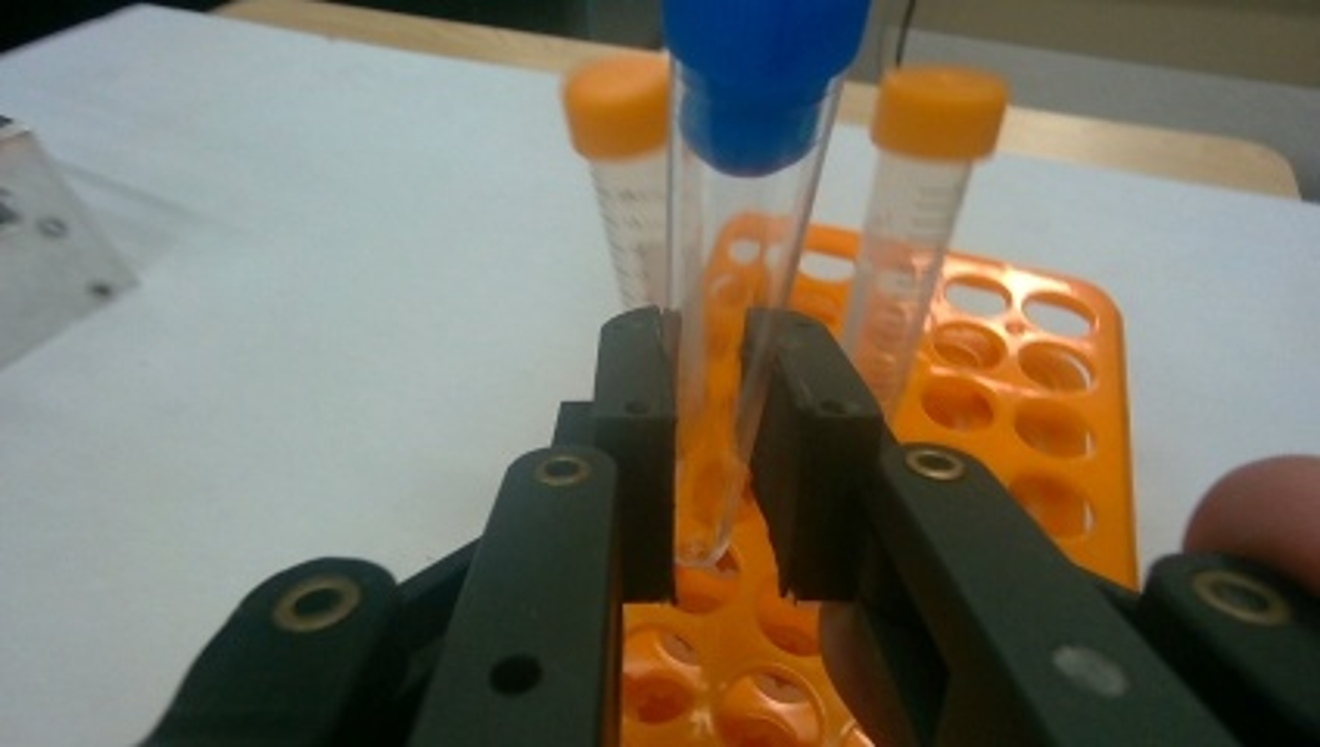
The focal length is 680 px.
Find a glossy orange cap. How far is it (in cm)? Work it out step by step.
Position in the image: (941, 104)
Edge pixels: (877, 107), (1001, 117)
Size in the image = sqrt((1001 - 877)**2 + (117 - 107)**2) = 124 px
Real size ~ 2.0 cm
Distance from the camera = focal length * real size / size in the image = 680 * 2.0 / 124 = 11.0 cm
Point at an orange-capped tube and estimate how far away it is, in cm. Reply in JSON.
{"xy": [617, 88], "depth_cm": 11.5}
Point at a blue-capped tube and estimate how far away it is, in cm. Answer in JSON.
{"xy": [764, 54], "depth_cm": 4.4}
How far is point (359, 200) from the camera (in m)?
0.334
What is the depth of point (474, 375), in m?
0.251
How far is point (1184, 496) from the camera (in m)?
0.205
